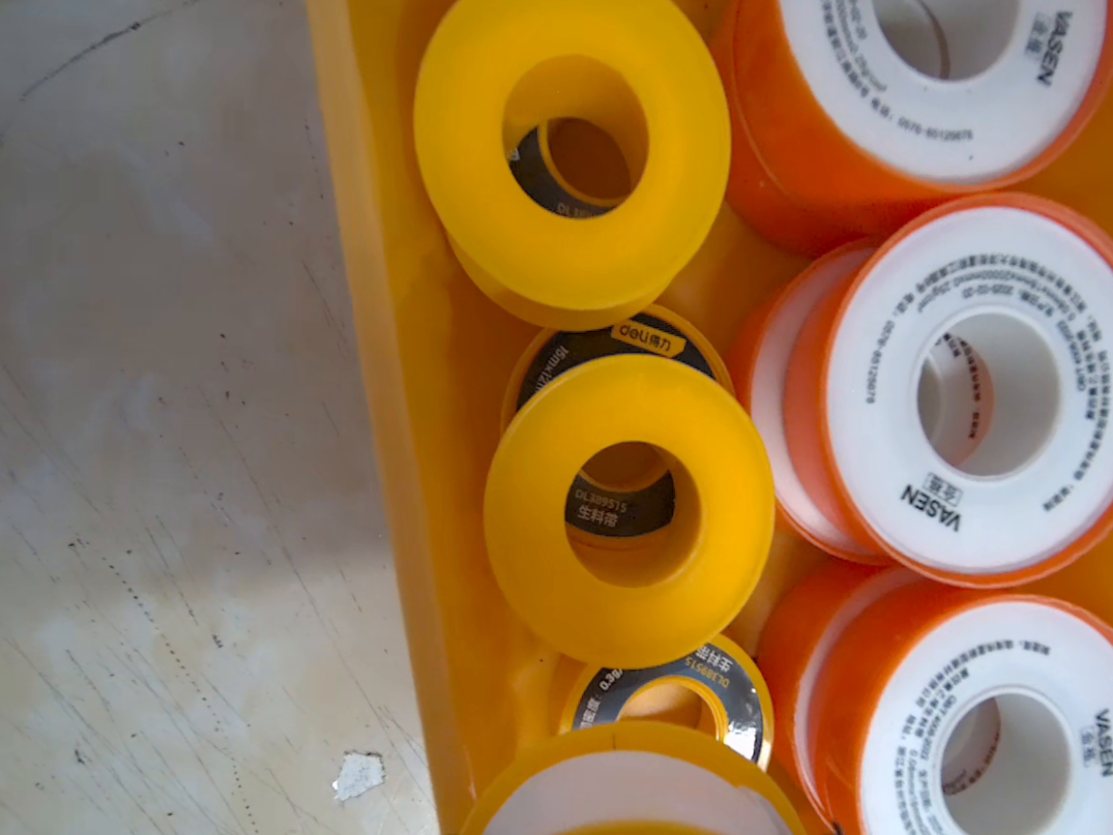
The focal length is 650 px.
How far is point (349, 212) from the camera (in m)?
0.09
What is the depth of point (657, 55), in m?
0.12
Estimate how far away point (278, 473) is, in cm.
15.6
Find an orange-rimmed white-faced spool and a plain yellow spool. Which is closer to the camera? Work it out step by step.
Orange-rimmed white-faced spool: pixel (992, 751), depth ≈ 14.5 cm
Plain yellow spool: pixel (560, 38), depth ≈ 11.5 cm
Compare the depths: 11.5 < 14.5
Closer: plain yellow spool
